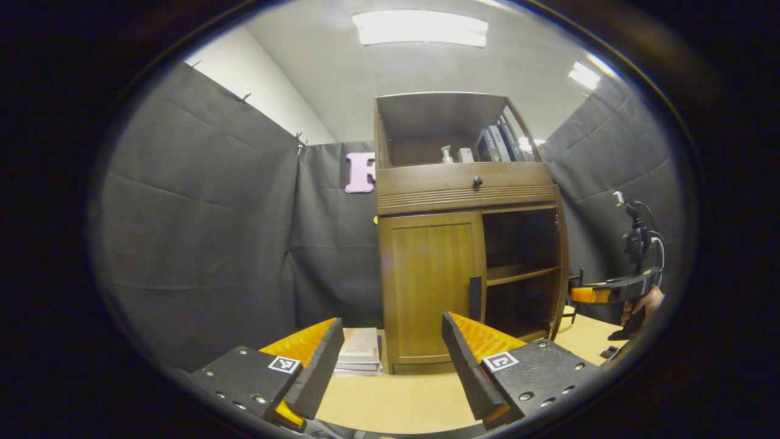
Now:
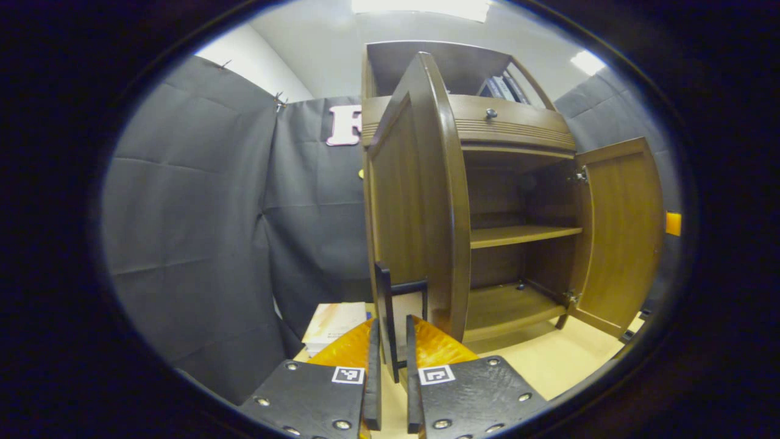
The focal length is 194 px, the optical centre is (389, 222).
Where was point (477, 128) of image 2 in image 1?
[465, 196]
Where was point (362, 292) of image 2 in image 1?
[375, 320]
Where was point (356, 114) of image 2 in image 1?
[370, 162]
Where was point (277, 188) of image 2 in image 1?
[302, 228]
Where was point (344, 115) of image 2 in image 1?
[359, 163]
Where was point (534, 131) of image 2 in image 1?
[516, 190]
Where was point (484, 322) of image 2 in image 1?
hidden
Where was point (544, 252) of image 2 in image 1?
[532, 286]
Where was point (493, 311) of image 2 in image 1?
hidden
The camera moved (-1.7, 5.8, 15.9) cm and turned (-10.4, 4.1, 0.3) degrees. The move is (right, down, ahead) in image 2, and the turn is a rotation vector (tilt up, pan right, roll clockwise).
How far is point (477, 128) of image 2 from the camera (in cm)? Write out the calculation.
Same point in image 1: (465, 196)
Lens distortion: too large to triangulate
Estimated depth ≈ 36.3 cm
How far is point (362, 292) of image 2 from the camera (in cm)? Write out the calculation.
Same point in image 1: (375, 320)
Lens distortion: too large to triangulate
Estimated depth ≈ 100.3 cm
